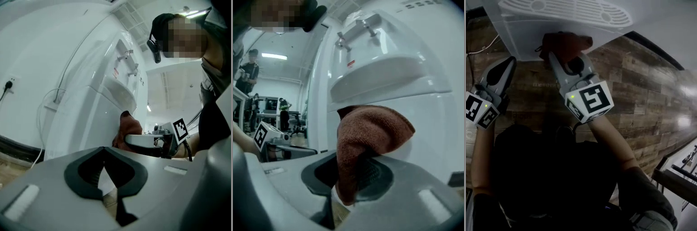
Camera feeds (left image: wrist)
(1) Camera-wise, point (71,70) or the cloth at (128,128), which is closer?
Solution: It's the cloth at (128,128).
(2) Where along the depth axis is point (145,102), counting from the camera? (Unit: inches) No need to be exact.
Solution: It's 57 in away.
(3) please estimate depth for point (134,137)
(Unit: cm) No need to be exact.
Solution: Looks like 16 cm.
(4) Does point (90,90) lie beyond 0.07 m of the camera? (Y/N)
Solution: Y
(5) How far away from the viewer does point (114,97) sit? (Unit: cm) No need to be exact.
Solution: 19 cm, roughly.
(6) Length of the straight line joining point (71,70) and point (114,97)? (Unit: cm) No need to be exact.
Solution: approx 38 cm
